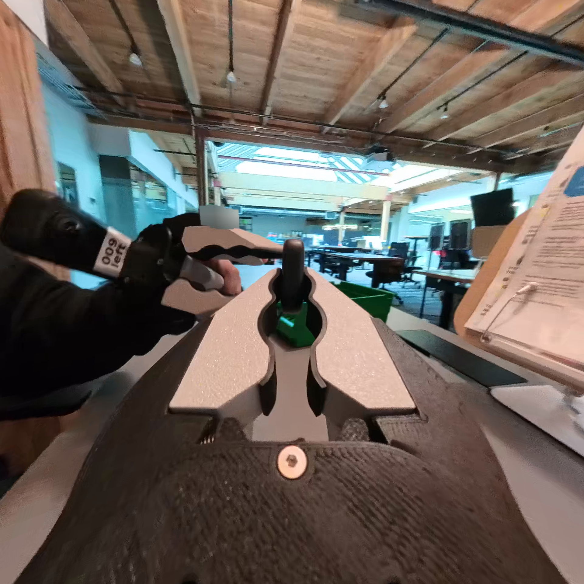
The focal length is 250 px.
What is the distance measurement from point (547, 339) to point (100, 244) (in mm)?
462

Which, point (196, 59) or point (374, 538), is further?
point (196, 59)

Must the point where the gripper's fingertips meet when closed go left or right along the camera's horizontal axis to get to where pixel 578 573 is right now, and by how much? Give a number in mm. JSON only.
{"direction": "right", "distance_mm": 203}

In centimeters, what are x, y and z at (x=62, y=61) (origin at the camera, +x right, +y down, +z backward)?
(-327.5, -329.3, -350.1)

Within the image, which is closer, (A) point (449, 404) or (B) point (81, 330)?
(A) point (449, 404)

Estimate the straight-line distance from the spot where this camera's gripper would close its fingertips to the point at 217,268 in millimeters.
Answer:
133

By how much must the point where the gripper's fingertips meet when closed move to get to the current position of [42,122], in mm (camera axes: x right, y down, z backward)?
(-702, -462, -537)

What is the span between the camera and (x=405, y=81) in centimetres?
379.5

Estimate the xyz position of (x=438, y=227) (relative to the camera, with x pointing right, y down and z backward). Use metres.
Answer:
(1.676, -0.741, -2.810)

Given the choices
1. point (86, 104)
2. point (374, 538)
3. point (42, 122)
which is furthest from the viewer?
point (86, 104)

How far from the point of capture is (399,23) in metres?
2.67

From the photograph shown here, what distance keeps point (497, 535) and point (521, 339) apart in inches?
13.84

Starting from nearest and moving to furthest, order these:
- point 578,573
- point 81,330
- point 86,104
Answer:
point 578,573
point 81,330
point 86,104

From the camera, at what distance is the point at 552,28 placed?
2764 mm

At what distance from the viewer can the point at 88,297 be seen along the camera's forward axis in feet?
1.01

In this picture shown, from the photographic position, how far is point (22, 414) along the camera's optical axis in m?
0.35

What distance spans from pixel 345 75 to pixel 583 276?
472.3 centimetres

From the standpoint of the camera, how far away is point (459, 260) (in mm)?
4014

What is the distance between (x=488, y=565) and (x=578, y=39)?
5.36m

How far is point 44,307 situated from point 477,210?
7.330ft

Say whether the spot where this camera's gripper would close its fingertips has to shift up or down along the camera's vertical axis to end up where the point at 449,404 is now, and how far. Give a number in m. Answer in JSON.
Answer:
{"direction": "down", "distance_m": 0.044}

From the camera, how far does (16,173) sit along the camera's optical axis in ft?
2.02

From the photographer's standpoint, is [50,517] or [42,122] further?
[42,122]

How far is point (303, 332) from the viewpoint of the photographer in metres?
0.51

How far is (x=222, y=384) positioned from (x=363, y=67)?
470.8 centimetres

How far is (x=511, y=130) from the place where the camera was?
4940 millimetres

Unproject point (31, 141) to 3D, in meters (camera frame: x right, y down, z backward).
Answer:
(-0.697, -0.401, -0.655)
